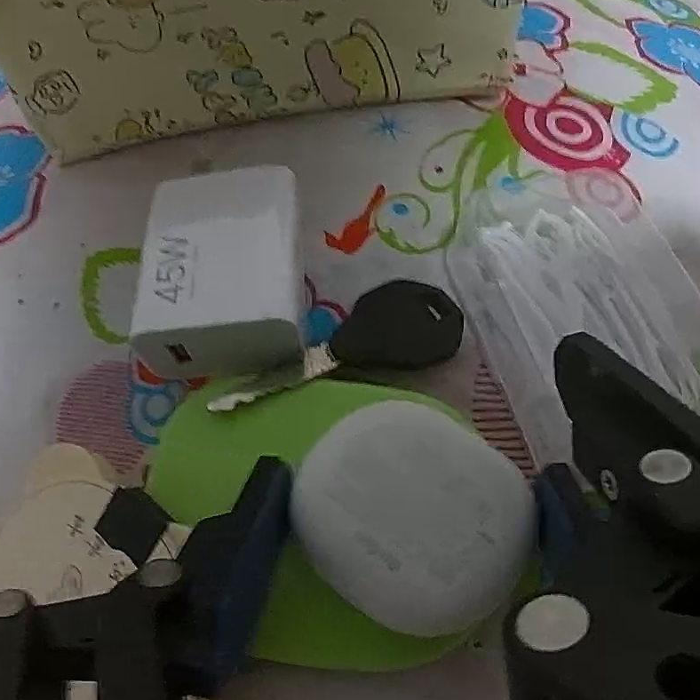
If this photo were mirrored by mistake, on which side of the black key located at (396,323) would the boxy white charger appear, left or right?
Answer: right
Which side of the black key located at (396,323), left or right in the image, would need padding to protect it from a sideways knock against the boxy white charger?
Answer: left
Suppose two grippers wait at opposite side edges of the image. Which one, left or right, has the shorter reach to the cream bear-shaped coaster located at (55,543)?
Answer: left
To hold on to the part of the cream bear-shaped coaster located at (55,543) with a single half-width crop, which side should I cut away, left or right?
Answer: right
